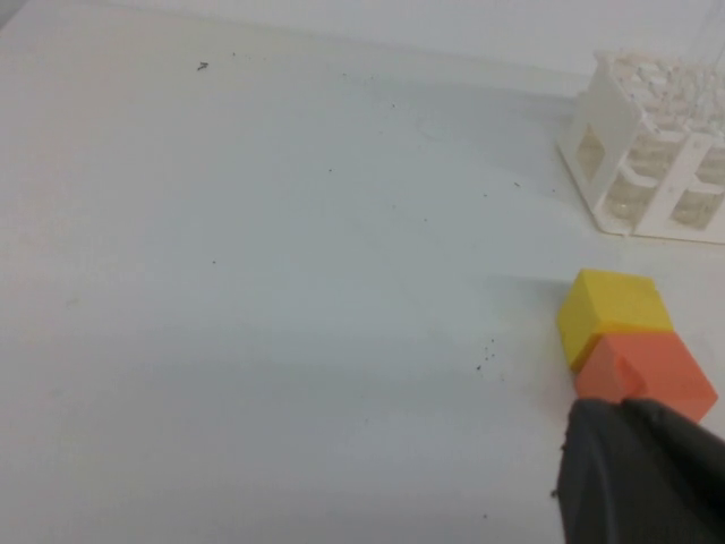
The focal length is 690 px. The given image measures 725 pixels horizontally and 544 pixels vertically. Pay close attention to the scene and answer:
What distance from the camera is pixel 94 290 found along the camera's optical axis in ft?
1.075

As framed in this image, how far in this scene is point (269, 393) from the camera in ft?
0.962

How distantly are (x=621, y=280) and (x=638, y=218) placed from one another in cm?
10.8

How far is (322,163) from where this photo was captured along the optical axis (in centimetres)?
44.6

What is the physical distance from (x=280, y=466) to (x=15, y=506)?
9.3cm

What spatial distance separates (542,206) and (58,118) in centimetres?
31.3

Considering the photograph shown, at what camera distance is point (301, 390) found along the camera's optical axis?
298mm

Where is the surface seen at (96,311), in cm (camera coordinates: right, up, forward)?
(-12.3, -1.6, 31.7)

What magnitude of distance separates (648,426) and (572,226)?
0.343 metres

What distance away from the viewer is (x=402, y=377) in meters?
0.311

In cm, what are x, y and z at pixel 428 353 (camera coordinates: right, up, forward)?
(3.0, -3.6, 32.5)

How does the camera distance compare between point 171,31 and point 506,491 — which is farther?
point 171,31

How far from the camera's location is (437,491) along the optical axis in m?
0.268

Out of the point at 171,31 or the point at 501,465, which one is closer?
the point at 501,465

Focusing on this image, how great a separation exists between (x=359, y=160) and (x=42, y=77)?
228mm

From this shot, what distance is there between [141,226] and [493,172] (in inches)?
9.21

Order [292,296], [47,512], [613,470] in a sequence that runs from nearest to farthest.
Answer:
[613,470]
[47,512]
[292,296]

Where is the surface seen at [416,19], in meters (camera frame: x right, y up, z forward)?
(0.044, 0.222, 0.597)

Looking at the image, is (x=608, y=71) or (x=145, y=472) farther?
(x=608, y=71)

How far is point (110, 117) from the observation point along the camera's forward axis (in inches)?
17.75

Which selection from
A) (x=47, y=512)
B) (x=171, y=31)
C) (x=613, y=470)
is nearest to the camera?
(x=613, y=470)

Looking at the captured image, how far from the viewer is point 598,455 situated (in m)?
0.097

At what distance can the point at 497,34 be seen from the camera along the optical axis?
603mm
